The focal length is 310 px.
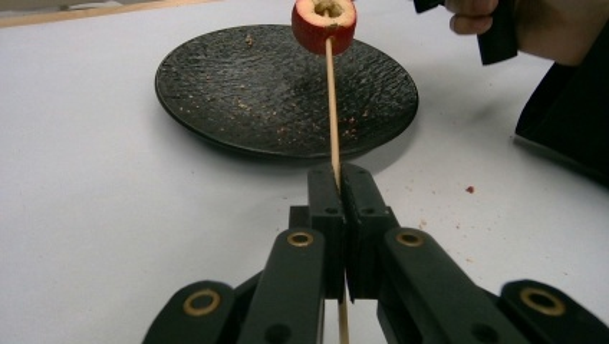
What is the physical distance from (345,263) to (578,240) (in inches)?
7.28

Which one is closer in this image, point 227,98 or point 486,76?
point 227,98

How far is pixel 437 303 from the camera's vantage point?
0.05 m

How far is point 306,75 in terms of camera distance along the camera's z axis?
0.28 metres

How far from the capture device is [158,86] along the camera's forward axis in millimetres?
219

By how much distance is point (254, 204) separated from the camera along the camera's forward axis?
0.602ft

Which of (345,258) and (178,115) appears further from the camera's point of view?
(178,115)

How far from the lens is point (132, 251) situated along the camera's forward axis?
15.5 centimetres

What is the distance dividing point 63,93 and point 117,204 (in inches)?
5.43

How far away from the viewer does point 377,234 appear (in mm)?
76

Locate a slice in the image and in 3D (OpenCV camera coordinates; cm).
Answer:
[323,22], at (1.1, -8.3, 17.1)

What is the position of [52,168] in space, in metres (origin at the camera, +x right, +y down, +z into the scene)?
(-0.155, -0.002, 0.189)

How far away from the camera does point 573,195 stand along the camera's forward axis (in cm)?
21.4

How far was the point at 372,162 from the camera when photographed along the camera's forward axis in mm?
220

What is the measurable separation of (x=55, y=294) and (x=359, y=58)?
283 mm

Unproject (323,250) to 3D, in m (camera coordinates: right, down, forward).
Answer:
(0.004, 0.017, 0.068)

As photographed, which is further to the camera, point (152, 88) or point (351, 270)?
point (152, 88)

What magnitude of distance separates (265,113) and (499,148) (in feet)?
0.61

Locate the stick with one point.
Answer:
[332,99]
